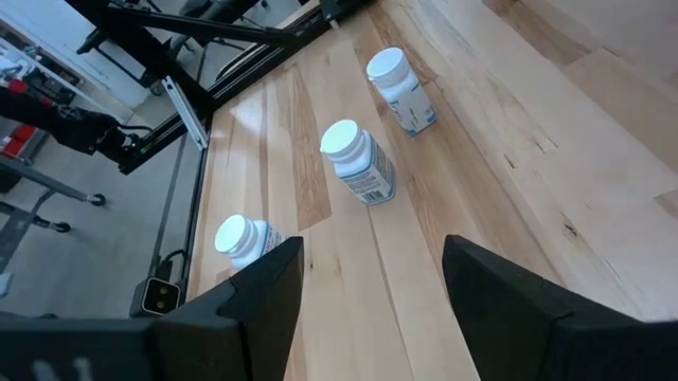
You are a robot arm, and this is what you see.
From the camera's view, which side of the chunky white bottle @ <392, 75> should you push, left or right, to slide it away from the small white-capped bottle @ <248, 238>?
left
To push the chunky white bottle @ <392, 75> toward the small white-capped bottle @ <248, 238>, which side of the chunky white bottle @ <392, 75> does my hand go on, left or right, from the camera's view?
right
